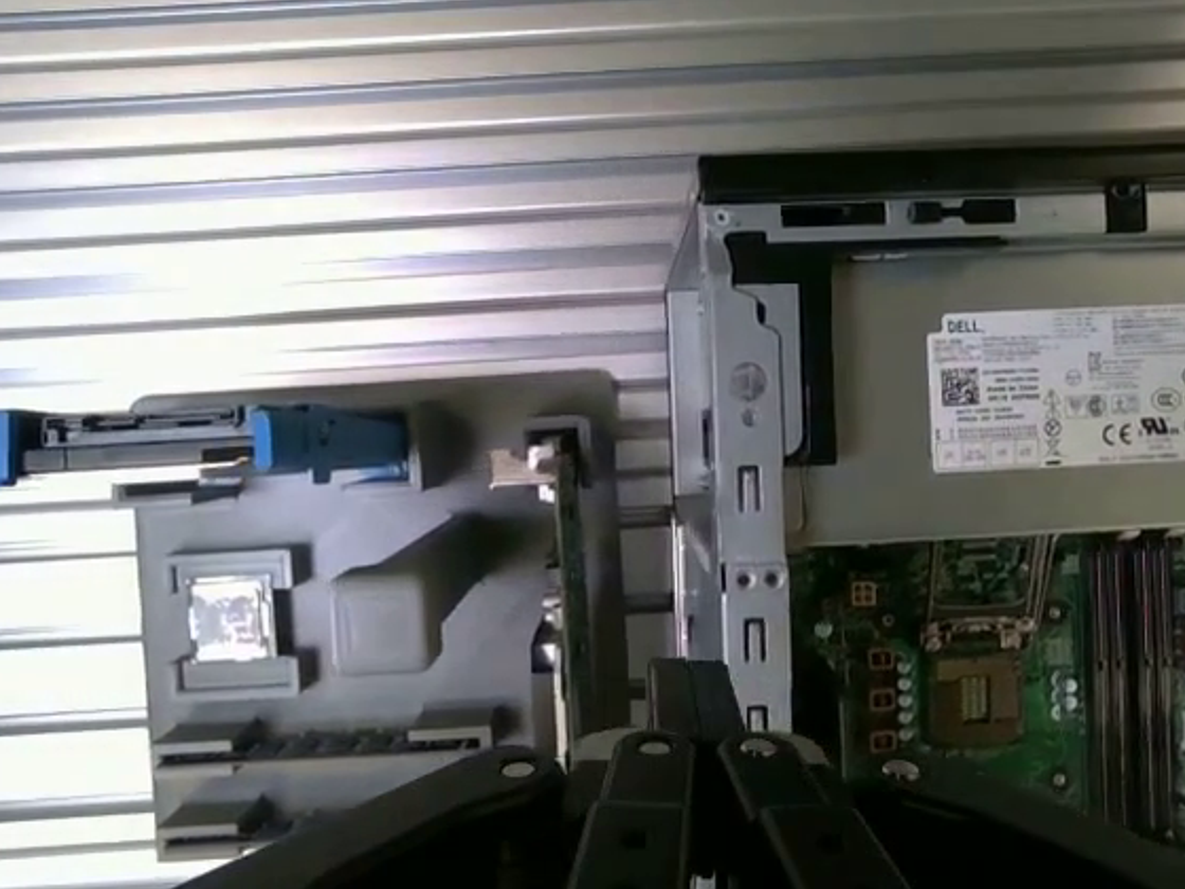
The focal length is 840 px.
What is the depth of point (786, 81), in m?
0.376
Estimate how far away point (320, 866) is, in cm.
8.5
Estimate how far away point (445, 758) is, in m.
0.364
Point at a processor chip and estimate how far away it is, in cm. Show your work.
Pixel: (231, 614)
Edge pixels: (232, 576), (232, 659)
Apparent size = 659 - 576 = 83 px
Real size ~ 3.6 cm
Distance = focal length * real size / apparent size = 840 * 3.6 / 83 = 36.4 cm
